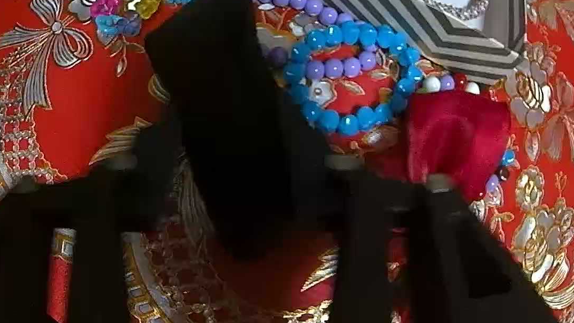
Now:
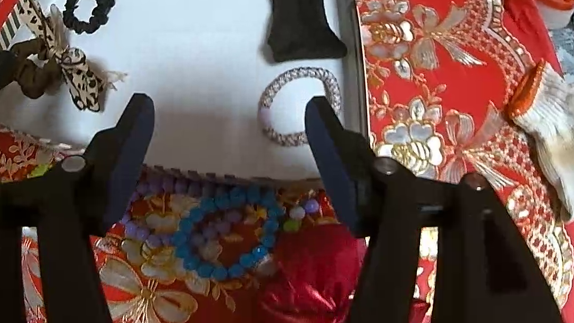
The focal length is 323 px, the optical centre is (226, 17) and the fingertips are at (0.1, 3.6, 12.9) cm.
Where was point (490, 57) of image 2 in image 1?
out of view
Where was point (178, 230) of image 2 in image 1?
[296, 52]
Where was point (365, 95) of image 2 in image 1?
[519, 0]
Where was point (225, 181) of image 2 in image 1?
[386, 7]
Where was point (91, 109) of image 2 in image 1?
out of view
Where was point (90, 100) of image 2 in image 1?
out of view
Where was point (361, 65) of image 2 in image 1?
out of view
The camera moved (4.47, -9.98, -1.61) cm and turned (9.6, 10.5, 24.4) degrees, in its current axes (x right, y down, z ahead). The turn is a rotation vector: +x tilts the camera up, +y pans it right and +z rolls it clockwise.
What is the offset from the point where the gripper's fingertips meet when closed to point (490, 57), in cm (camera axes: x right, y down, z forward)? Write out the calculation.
Same point in image 1: out of view, so can't triangulate
Depth ≈ 20.1 cm
Right of the camera ≈ 22.1 cm
Down from the camera ≈ 3.3 cm
From the fingertips = (right, down, depth) - fingertips = (22.1, 3.3, 20.1) - (0.1, 3.6, 12.9) = (22.0, -0.3, 7.2) cm
If I closed now, would that point be between the fingertips? no
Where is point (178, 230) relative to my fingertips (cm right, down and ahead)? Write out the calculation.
Same point in image 1: (296, 52)
Lens distortion: too large to triangulate
Depth ≈ 16.8 cm
Right of the camera ≈ -3.0 cm
Down from the camera ≈ 13.3 cm
From the fingertips = (right, down, depth) - fingertips = (-3.0, 13.3, 16.8) - (0.1, 3.6, 12.9) = (-3.1, 9.7, 3.9) cm
If I closed now, would that point be between the fingertips? no
